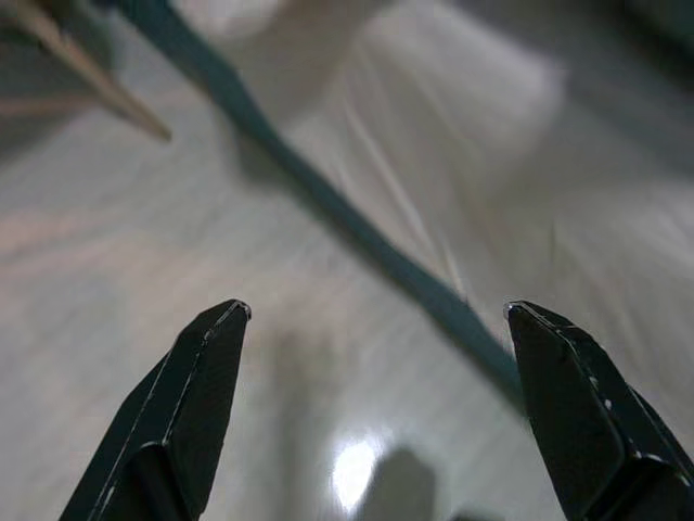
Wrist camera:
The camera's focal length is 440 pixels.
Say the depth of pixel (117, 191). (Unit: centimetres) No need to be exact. 79
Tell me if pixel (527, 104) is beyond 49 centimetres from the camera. no
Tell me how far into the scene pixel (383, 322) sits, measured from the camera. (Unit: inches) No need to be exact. 25
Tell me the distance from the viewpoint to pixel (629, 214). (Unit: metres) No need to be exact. 0.26
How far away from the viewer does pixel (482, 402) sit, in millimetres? 580
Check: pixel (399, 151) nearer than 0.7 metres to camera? yes
